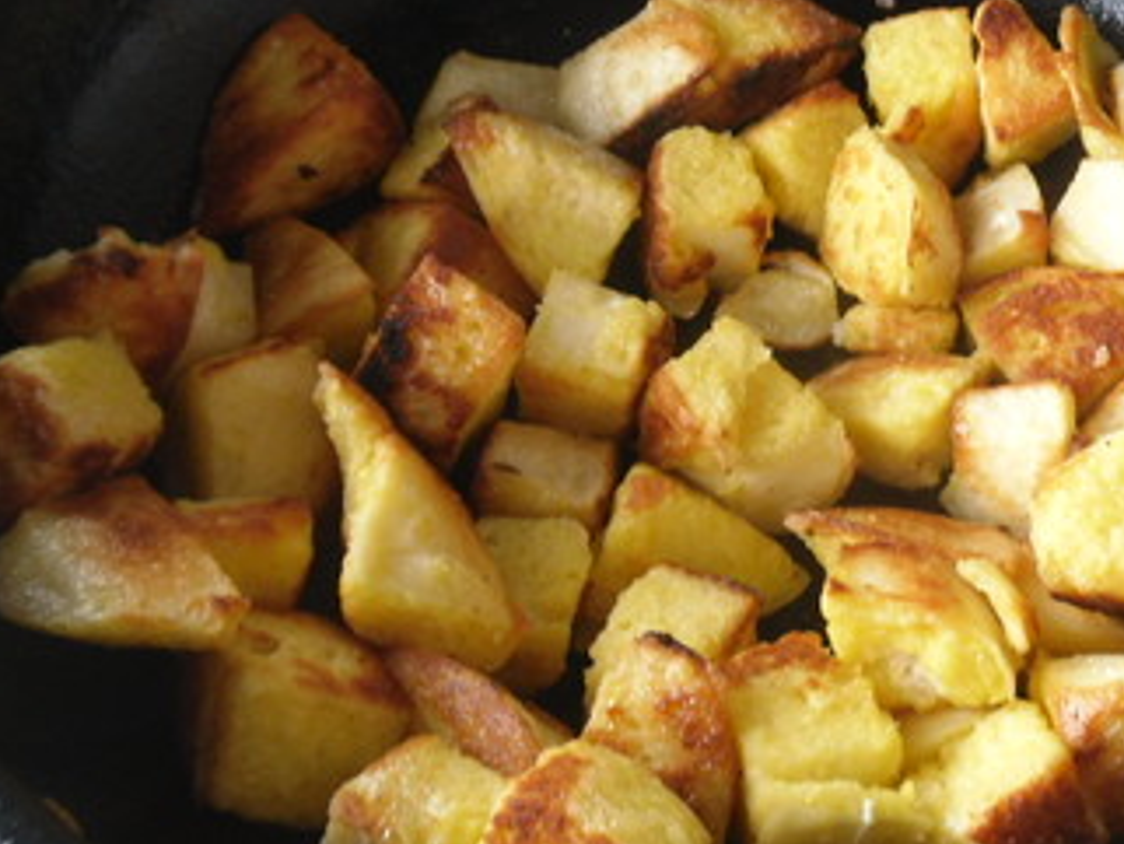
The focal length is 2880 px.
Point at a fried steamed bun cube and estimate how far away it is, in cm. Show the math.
Position in the image: (411, 541)
Endpoints: (320, 365), (474, 667)
Size in pixels = sqrt((474 - 320)**2 + (667 - 365)**2) = 339 px
Real size ~ 4.8 cm
Depth = focal length * real size / size in pixels = 2880 * 4.8 / 339 = 40.8 cm
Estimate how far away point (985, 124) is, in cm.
47.4
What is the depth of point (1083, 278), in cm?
45.5
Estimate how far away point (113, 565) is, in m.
0.394
